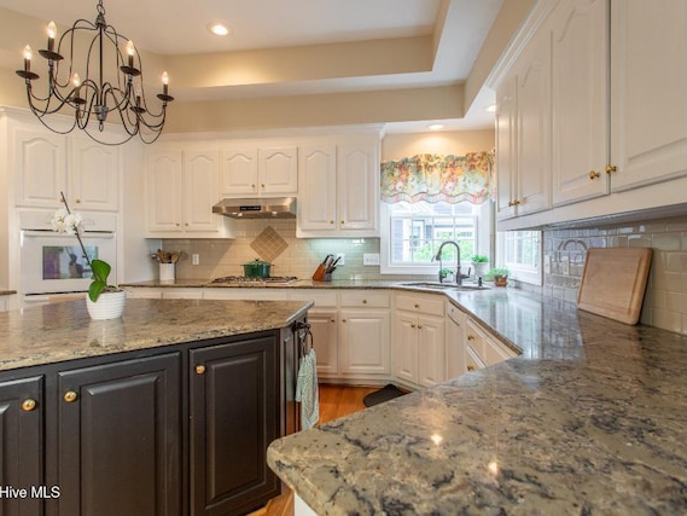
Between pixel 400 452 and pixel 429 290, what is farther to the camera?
pixel 429 290

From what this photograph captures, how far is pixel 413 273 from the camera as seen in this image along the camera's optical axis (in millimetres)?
3480

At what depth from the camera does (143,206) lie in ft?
11.3

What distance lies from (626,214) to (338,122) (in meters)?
2.47

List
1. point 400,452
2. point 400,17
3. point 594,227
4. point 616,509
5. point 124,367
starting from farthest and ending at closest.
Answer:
point 400,17
point 594,227
point 124,367
point 400,452
point 616,509

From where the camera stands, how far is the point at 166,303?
196cm

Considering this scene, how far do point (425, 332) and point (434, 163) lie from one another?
164 cm

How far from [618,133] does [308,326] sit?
1.61 m

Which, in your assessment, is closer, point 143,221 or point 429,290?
point 429,290

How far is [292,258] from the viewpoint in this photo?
3637mm

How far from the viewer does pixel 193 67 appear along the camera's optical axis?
293 centimetres

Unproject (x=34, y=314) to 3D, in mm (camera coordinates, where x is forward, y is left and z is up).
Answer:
(1623, 1506, -276)

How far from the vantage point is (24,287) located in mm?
2785

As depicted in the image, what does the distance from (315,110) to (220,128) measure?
3.11 feet

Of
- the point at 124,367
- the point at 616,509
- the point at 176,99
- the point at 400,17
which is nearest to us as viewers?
the point at 616,509

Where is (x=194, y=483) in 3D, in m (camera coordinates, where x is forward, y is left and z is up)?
(1.37, 0.60, -0.91)

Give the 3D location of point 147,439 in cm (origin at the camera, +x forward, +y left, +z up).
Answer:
(127, 74, -68)

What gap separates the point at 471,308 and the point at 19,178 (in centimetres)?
365

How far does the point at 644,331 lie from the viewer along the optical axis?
129 centimetres

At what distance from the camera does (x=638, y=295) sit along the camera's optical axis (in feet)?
4.52

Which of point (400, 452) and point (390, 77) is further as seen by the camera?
point (390, 77)

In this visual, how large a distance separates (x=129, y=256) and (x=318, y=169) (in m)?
2.04

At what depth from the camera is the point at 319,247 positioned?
142 inches
